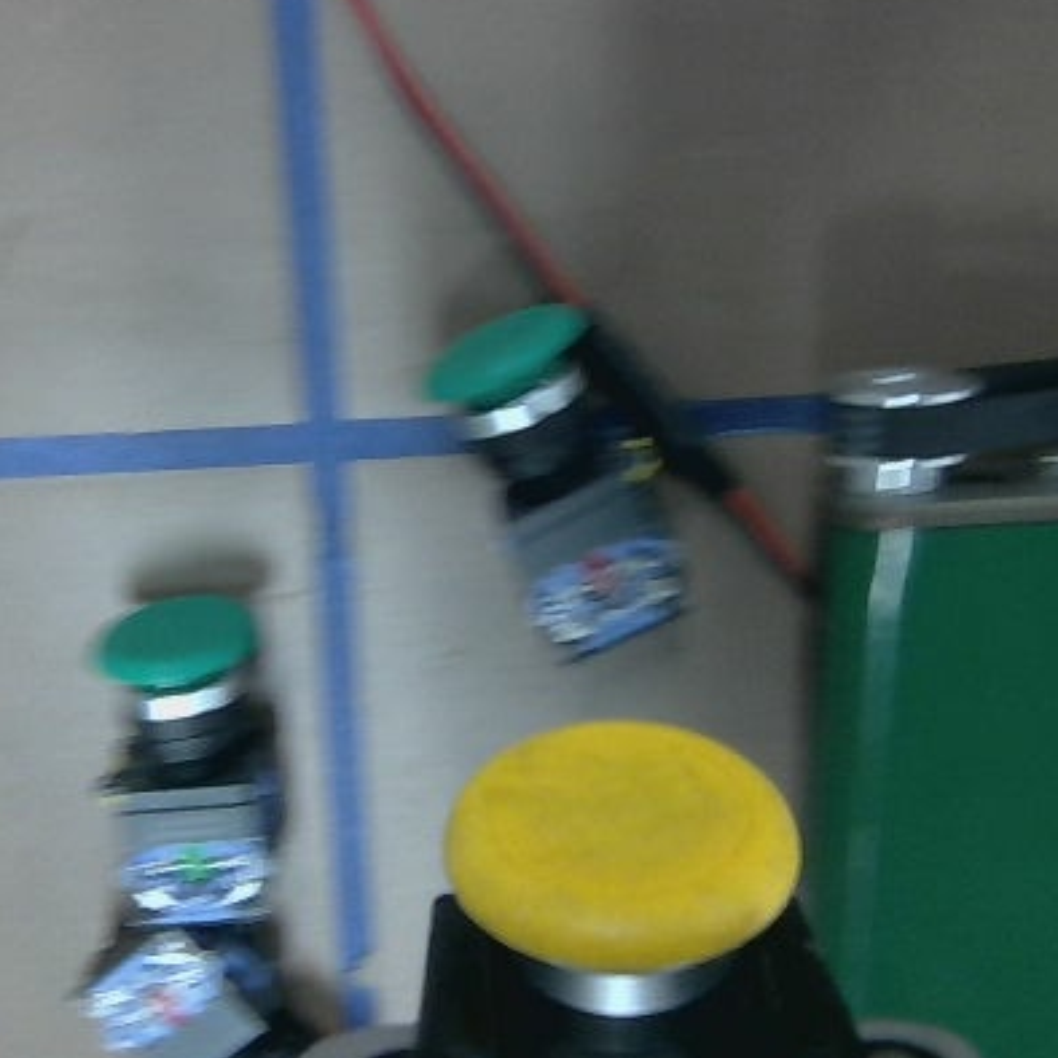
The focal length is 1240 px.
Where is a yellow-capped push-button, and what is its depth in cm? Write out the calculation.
Position in the image: (618, 847)
Endpoints: (447, 848), (798, 848)
Size in the image = 798 − 447 = 351 px
True size ≈ 3.9 cm
Depth = focal length × true size ÷ size in the image = 1240 × 3.9 ÷ 351 = 13.8 cm
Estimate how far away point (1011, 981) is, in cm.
27.5
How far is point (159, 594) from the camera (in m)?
0.312
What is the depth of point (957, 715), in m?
0.255
